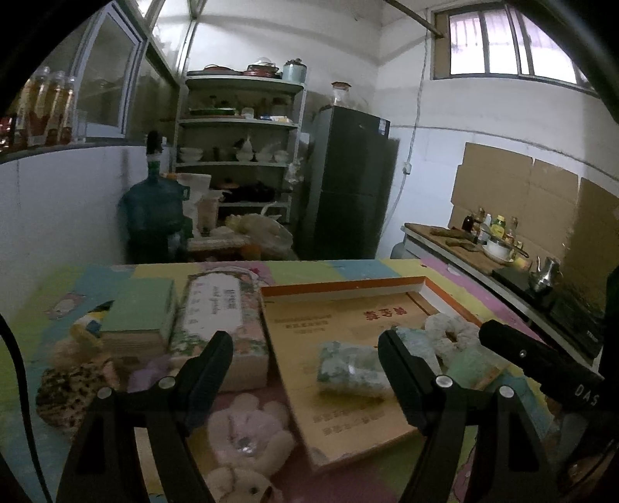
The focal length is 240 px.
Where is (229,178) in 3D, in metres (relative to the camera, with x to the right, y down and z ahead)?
(-0.693, -0.802, 1.912)

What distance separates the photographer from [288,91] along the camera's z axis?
5.539 ft

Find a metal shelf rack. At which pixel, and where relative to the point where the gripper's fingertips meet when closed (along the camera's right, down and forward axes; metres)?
(236, 143), offset (-0.622, -1.138, 1.674)

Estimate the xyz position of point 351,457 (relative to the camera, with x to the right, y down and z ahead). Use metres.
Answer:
(0.030, 0.131, 0.125)

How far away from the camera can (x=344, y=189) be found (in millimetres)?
1898

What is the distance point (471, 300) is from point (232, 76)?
2047 millimetres

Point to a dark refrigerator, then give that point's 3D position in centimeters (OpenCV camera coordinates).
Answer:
(348, 182), at (34.5, -73.2, 187.9)

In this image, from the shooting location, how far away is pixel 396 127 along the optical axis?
73.54 inches

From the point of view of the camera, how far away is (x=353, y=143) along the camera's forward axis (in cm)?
170.5

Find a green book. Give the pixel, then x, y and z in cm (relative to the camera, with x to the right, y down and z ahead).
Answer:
(139,313), at (-15.3, 4.0, 17.4)

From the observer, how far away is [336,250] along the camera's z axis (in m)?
2.153

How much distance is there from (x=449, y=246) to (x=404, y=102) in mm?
1647

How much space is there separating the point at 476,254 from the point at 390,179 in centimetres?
134.1

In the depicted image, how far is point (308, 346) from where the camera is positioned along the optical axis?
0.262m

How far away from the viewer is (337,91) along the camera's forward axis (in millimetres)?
1760

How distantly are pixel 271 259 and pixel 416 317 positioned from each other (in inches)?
32.85

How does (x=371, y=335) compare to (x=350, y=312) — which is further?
(x=350, y=312)

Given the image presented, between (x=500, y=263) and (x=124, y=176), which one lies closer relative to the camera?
(x=124, y=176)

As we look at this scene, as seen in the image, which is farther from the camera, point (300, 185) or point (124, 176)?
point (300, 185)

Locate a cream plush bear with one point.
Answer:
(242, 490)

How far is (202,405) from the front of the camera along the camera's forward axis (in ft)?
0.228

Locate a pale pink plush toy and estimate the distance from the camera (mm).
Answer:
(248, 433), 137 mm

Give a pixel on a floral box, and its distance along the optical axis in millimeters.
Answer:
[221, 313], 209 millimeters
